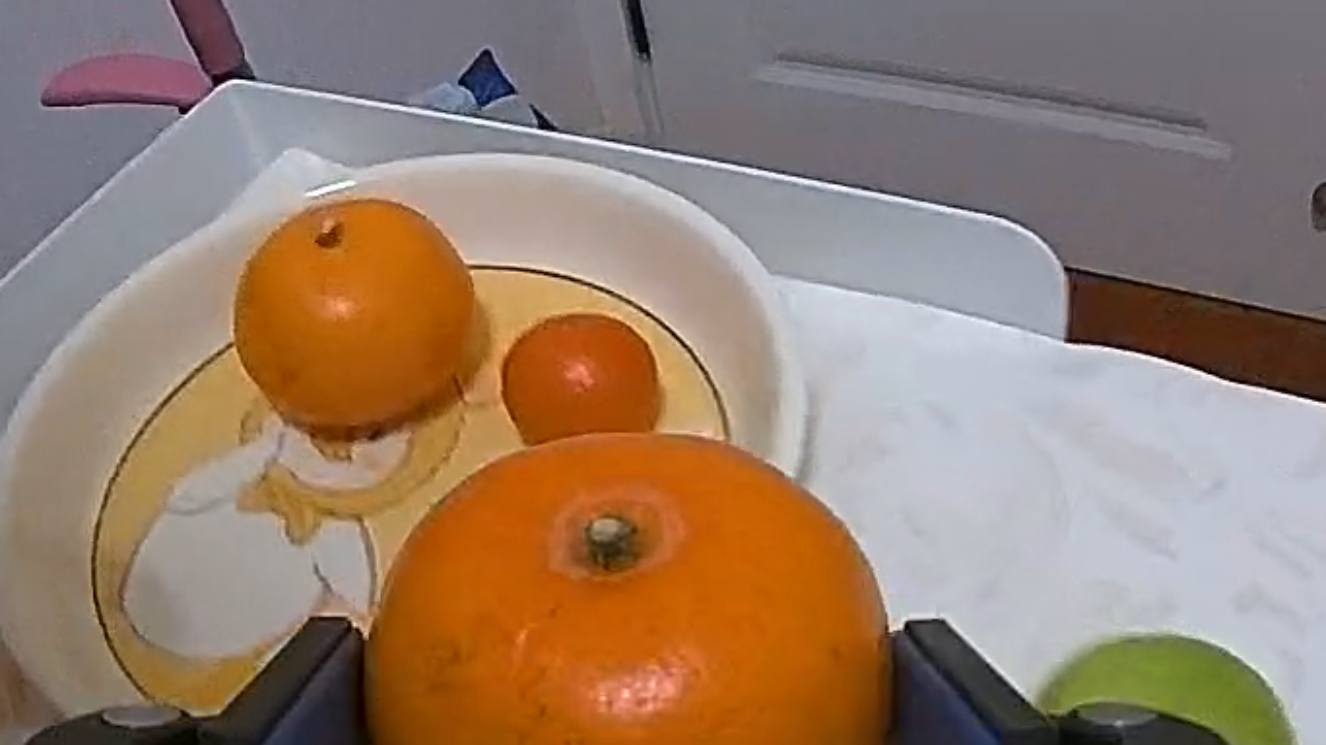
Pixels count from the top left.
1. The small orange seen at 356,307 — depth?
14 in.
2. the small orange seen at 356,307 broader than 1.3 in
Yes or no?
Yes.
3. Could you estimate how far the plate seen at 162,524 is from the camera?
14 in.
